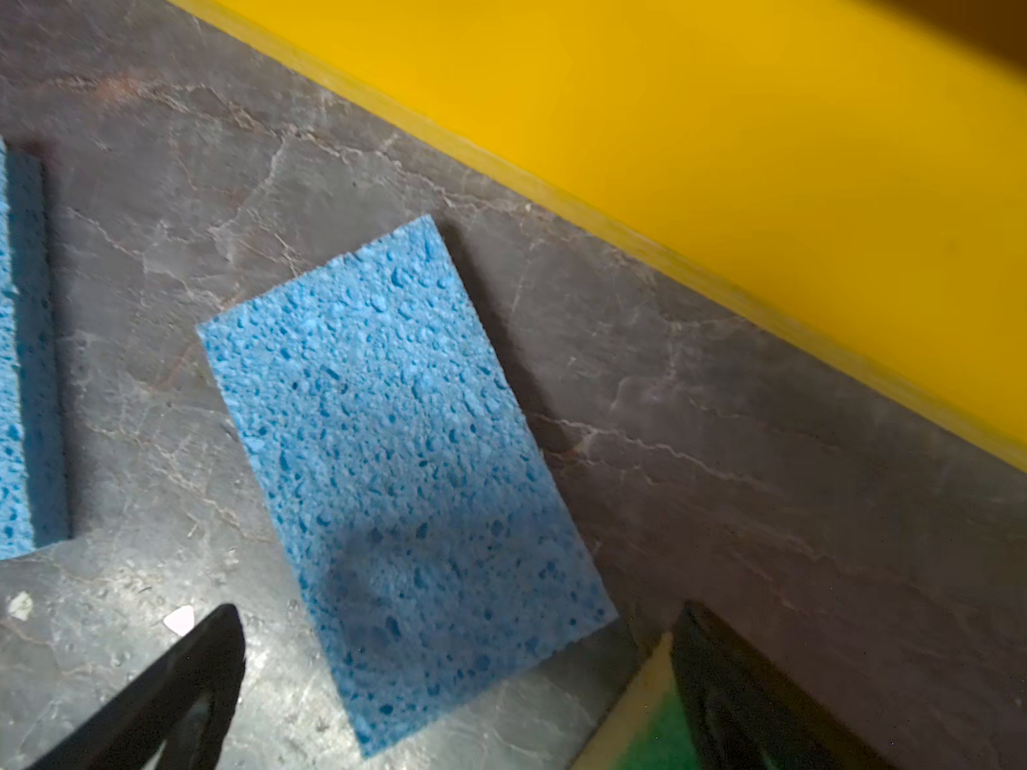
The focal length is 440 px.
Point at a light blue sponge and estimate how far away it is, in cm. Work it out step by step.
Location: (448, 576)
Endpoints: (300, 276), (490, 684)
Span in pixels = sqrt((490 - 300)^2 + (684 - 276)^2) = 450 px
Actual span ≈ 12.0 cm
Distance from the camera = focal length * actual span / span in pixels = 440 * 12.0 / 450 = 11.7 cm
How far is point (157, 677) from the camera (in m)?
0.073
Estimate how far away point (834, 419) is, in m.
0.143
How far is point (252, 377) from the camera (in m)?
0.128
